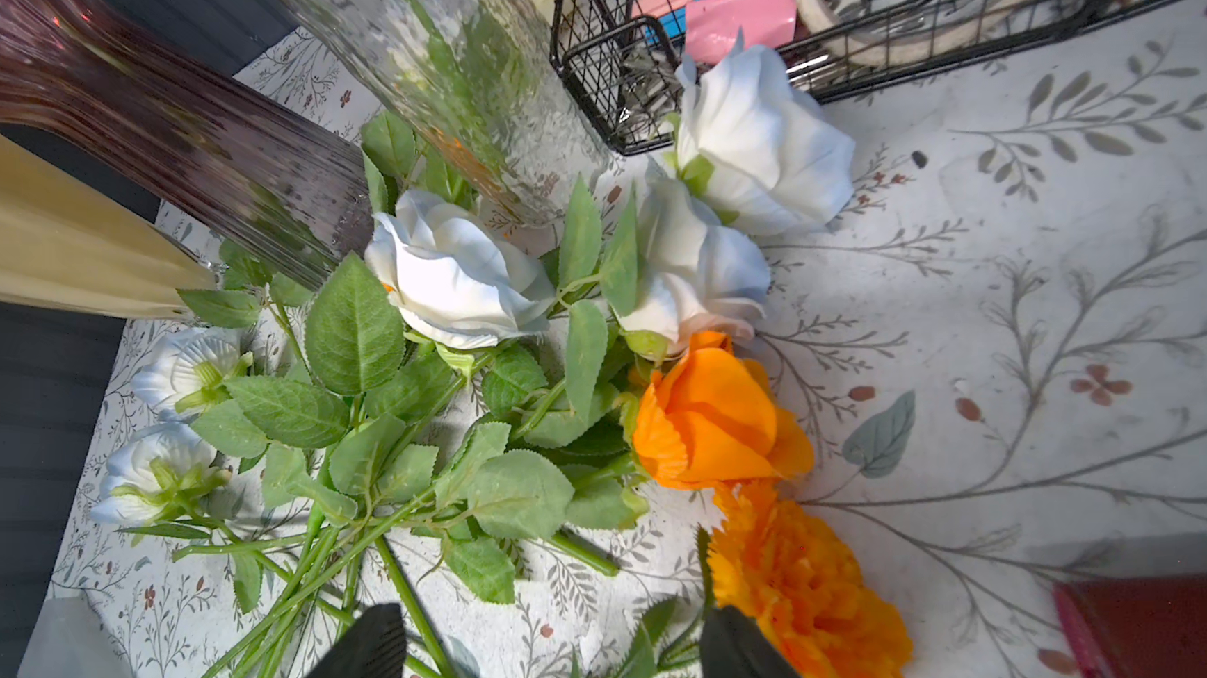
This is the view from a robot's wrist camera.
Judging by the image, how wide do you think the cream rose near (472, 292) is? I'd say 4.8 cm.
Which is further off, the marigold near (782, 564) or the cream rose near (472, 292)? Farther: the cream rose
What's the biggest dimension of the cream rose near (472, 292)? That's around 8.4 cm.
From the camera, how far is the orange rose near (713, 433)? 15.4 cm.
